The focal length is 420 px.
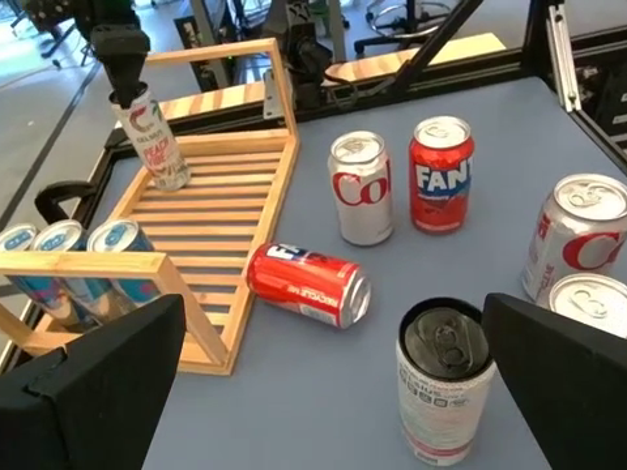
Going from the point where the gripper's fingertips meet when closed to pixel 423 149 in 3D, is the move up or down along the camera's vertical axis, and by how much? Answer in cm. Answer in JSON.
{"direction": "up", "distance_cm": 10.5}

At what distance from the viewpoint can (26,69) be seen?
3353 millimetres

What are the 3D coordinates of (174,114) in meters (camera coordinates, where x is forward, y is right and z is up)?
(0.732, -0.245, 0.212)

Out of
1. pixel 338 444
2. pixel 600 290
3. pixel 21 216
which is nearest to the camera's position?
pixel 600 290

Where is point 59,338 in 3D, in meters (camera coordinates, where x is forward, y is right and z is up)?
(0.417, -0.260, -0.106)

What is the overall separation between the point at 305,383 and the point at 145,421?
0.321 m

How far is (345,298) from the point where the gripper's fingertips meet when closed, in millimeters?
270

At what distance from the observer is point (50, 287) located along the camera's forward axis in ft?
1.262

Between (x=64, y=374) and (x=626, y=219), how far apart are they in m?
0.386

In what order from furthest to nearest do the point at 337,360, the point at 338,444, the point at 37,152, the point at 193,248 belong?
the point at 37,152, the point at 193,248, the point at 337,360, the point at 338,444

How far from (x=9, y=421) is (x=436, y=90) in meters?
0.743

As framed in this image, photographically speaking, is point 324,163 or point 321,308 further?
point 324,163

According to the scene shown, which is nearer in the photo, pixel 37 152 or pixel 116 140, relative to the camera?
pixel 116 140

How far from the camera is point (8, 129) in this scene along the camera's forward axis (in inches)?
108.66

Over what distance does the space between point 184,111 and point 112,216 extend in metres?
0.257

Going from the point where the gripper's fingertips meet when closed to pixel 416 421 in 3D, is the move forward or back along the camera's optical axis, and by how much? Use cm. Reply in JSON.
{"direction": "forward", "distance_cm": 16.5}

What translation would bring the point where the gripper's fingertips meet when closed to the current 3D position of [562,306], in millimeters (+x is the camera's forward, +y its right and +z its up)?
(168, 155, -26)

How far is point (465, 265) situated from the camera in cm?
45.6

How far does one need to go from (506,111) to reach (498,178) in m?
0.158

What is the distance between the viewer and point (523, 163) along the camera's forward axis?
0.555 m

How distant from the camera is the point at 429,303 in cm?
26.2

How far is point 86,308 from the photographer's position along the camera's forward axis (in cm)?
41.4

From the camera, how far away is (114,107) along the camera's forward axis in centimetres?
50.7

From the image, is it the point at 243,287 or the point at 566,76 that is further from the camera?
the point at 566,76

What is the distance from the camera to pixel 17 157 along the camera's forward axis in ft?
8.131

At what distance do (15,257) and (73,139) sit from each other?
102.63 inches

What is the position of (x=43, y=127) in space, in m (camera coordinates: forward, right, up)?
(2.704, -1.786, 0.713)
